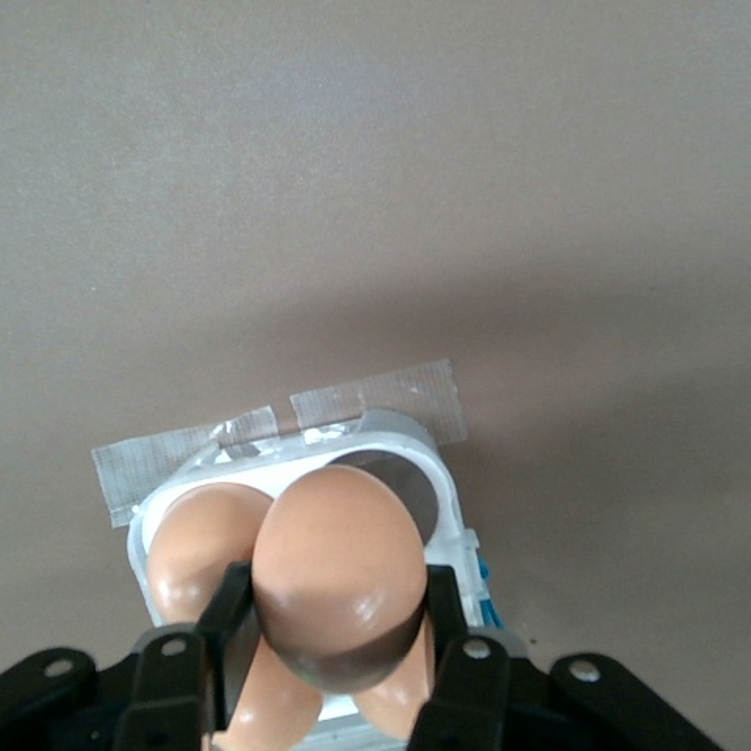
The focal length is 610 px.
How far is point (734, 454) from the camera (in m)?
0.217
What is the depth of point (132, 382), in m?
0.206
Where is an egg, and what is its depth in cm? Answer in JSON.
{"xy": [337, 559], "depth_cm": 13.8}
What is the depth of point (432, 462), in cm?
17.7
